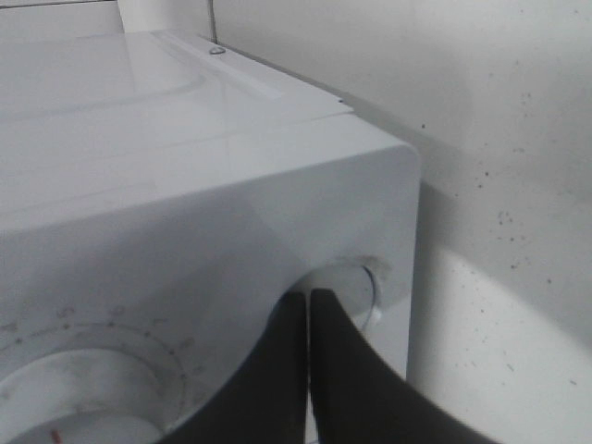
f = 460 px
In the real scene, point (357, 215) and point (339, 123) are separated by 30 millimetres, point to point.
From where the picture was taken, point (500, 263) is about 120 millimetres away.
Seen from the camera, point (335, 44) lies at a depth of 173 millimetres.
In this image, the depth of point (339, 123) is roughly 130 millimetres.
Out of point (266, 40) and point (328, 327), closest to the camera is point (328, 327).
